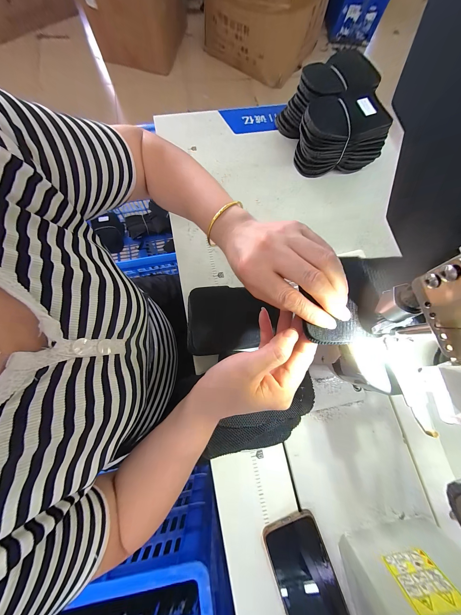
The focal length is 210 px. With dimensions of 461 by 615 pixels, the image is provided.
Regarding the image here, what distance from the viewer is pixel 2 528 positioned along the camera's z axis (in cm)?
13.5

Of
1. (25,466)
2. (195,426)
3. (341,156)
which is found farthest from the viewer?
(341,156)

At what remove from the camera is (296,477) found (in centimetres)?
31.0

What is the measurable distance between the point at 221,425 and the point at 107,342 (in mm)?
181

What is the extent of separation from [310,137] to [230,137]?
0.572ft

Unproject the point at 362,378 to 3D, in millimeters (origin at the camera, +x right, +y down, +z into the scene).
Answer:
(115, 61, 179)

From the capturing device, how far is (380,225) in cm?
39.5

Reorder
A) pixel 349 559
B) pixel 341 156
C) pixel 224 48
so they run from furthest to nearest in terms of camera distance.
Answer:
pixel 224 48, pixel 341 156, pixel 349 559

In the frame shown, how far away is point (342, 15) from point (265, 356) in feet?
8.925

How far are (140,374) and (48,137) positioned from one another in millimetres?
242

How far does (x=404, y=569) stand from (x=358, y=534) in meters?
0.057

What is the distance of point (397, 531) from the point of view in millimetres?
277

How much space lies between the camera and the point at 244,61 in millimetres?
1492

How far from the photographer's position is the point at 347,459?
12.36 inches

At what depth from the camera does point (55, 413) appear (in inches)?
6.38

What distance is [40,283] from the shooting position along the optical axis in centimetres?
17.1

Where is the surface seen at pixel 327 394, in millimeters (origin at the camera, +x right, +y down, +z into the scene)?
(155, 137, 328)

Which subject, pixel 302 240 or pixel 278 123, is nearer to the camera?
pixel 302 240

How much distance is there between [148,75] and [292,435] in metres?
2.361

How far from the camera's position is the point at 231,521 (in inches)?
12.06

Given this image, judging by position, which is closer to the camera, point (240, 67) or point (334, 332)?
point (334, 332)

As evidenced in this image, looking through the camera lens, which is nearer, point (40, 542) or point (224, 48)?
point (40, 542)

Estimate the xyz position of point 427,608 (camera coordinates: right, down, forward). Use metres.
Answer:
(0.188, 0.286, 0.201)
